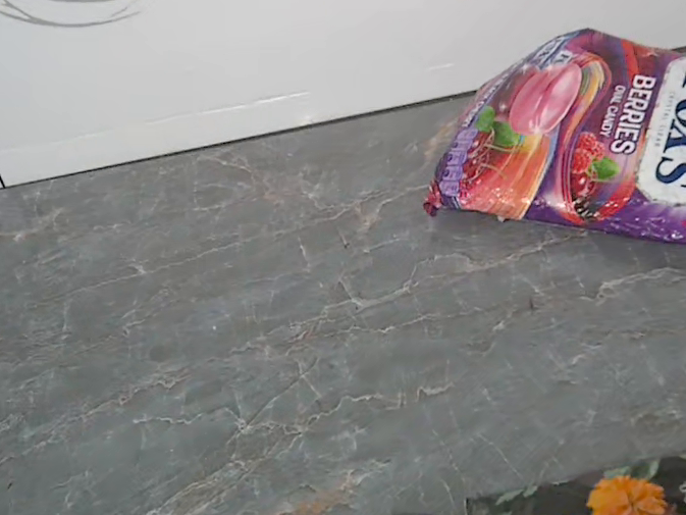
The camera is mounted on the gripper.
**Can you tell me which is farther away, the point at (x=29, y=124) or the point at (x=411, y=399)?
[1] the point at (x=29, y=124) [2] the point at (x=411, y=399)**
[1] the point at (x=29, y=124)

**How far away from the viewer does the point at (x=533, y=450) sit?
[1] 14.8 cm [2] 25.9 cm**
[2] 25.9 cm

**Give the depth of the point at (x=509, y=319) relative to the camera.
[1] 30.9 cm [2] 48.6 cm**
[1] 30.9 cm

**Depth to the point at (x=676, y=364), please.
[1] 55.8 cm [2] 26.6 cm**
[2] 26.6 cm

